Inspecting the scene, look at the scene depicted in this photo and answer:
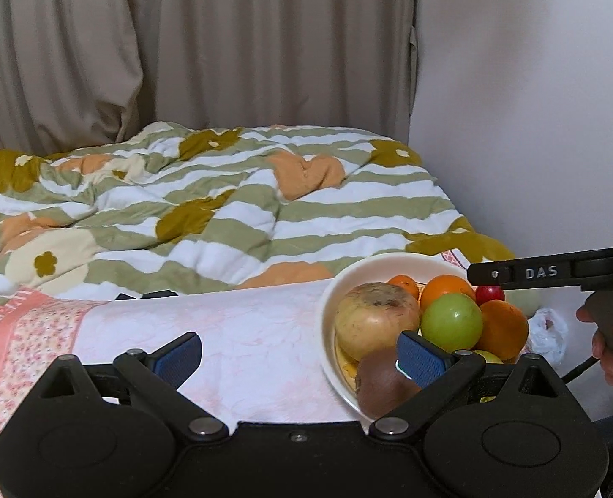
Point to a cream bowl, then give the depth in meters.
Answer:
(367,265), 0.318 meters

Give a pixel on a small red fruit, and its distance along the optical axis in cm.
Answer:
(489, 293), 25.6 cm

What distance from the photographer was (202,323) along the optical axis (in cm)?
29.1

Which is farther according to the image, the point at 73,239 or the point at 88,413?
the point at 73,239

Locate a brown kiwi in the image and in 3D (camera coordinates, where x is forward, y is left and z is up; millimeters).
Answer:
(384,381), at (187, -51, -85)

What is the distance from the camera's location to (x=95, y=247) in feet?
2.002

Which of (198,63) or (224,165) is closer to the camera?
(224,165)

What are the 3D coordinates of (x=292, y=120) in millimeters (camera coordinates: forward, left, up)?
(1301, 61, 562)

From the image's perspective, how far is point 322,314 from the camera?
267mm

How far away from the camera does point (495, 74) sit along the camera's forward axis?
2.247 feet

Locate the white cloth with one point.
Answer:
[249, 333]

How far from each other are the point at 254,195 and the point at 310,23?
2.706ft

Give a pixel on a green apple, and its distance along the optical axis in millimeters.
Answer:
[451,322], 219 millimeters

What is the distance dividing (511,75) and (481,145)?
0.254 m

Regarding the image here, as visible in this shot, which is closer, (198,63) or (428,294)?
(428,294)

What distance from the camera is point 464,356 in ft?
0.310

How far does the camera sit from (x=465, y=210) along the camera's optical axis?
96.5 centimetres

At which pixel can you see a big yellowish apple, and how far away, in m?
(377, 320), 0.227 m

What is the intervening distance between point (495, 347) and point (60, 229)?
0.878 meters

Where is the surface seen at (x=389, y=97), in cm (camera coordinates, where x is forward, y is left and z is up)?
(124.5, -36.6, 66.6)

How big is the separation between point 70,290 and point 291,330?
54.1cm

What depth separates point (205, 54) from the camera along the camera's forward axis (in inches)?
41.04

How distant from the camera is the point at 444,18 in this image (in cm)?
80.7
